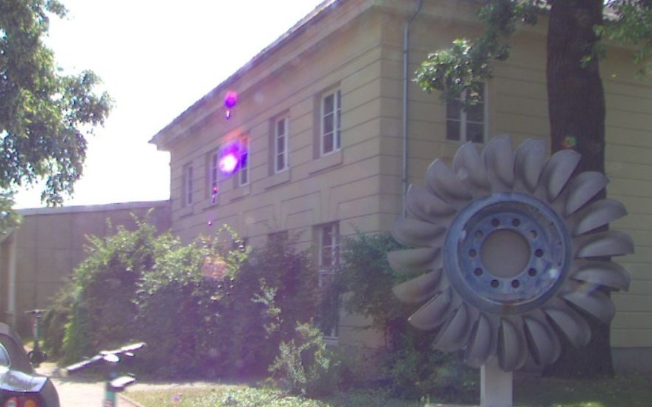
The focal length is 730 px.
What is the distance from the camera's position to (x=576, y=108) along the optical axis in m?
15.4

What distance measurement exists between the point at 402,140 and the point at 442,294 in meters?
8.15

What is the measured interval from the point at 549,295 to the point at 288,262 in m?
8.51

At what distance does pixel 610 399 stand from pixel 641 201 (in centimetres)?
866

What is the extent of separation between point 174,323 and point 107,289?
1.66 metres

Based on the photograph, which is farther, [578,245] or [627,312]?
[627,312]

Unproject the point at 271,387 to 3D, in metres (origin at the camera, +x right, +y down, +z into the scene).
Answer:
(-0.90, 2.92, 11.94)

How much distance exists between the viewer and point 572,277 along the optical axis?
8337mm

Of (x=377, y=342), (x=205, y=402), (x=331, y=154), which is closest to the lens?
(x=205, y=402)

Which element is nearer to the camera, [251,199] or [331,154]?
[331,154]

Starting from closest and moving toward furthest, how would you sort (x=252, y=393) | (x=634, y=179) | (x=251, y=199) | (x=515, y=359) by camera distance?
(x=515, y=359)
(x=252, y=393)
(x=634, y=179)
(x=251, y=199)

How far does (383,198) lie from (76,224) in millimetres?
15016

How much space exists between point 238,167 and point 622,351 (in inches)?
458

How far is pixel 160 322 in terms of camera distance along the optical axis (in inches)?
536

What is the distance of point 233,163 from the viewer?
23.2 metres

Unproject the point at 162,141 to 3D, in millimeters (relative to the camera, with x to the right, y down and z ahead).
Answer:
(-6420, -2363, 28438)

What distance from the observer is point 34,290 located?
83.8 feet

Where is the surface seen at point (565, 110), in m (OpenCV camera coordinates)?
(4.48, -1.68, 15.43)

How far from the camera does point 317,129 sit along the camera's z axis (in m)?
18.7

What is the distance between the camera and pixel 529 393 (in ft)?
40.3

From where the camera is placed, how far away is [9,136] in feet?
32.3

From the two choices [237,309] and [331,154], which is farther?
[331,154]

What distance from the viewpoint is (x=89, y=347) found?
45.5ft
